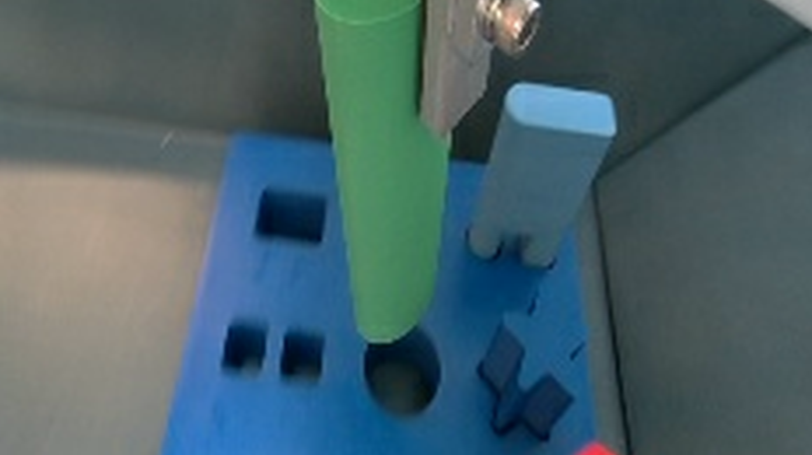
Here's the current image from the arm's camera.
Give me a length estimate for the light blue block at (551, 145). about 96 mm
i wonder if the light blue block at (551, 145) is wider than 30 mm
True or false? true
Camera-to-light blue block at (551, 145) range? about 268 mm
